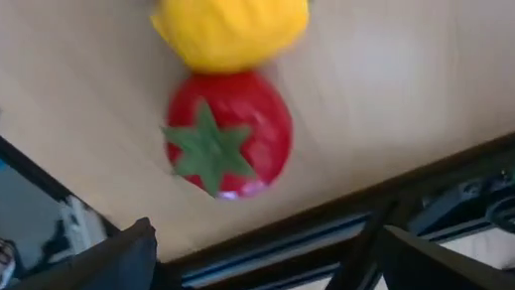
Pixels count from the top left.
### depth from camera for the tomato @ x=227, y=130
Depth: 0.14 metres.

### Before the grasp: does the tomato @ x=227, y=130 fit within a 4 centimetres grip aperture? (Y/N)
N

